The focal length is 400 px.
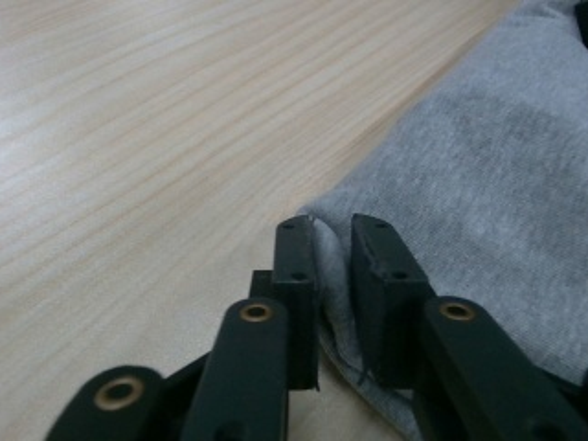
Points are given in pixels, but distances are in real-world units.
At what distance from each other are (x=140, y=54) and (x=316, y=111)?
8.4 cm

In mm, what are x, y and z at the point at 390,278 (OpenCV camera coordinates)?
(18, 11, 74)

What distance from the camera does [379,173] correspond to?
0.13 metres

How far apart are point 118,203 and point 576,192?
5.96 inches

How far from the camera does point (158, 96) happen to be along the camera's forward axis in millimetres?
162

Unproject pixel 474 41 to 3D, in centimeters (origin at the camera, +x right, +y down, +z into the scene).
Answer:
(9.3, -9.2, 20.3)

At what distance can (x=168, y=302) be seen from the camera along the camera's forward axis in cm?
11.4

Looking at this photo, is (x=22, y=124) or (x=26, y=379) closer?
(x=26, y=379)

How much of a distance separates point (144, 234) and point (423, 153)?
9.8 centimetres

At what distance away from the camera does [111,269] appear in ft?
0.39

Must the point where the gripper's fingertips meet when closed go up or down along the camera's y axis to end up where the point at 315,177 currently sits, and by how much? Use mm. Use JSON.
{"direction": "up", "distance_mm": 23}

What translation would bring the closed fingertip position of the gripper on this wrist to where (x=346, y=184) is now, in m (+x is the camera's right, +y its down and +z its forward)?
(0.006, -0.019, 0.014)

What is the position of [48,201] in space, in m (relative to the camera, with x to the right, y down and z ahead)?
(-0.080, -0.006, 0.130)

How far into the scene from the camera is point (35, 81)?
6.39 inches

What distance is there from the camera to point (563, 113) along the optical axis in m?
0.16

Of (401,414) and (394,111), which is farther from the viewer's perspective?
(394,111)

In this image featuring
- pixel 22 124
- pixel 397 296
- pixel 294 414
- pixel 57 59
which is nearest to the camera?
pixel 397 296

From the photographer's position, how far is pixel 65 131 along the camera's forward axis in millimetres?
148

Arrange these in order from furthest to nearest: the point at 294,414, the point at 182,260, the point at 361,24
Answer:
1. the point at 361,24
2. the point at 182,260
3. the point at 294,414

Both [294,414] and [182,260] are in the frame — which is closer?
[294,414]

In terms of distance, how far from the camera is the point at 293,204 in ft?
0.45

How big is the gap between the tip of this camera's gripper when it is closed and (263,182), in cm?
4.1

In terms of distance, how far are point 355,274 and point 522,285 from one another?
50mm

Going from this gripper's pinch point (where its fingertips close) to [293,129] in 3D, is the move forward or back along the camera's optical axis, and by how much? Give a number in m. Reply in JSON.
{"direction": "forward", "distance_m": 0.043}

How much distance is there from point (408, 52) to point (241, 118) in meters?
0.09

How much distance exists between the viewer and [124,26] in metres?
0.19

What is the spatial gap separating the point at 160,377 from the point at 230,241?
68 millimetres
